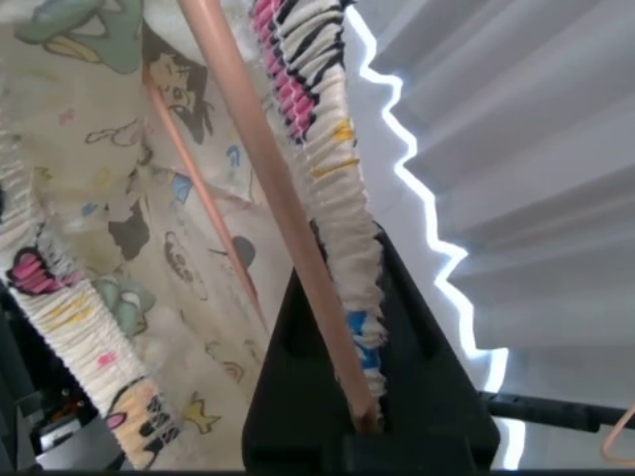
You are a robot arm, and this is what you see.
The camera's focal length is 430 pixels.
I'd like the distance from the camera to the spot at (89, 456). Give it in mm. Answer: Approximately 721 millimetres
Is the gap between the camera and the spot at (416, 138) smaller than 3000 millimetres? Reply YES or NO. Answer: YES
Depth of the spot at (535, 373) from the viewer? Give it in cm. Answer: Approximately 117 centimetres
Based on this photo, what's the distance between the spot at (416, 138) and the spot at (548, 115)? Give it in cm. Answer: Approximately 43 centimetres
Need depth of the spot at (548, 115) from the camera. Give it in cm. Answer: Approximately 100 centimetres
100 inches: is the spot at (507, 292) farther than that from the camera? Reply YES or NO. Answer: NO
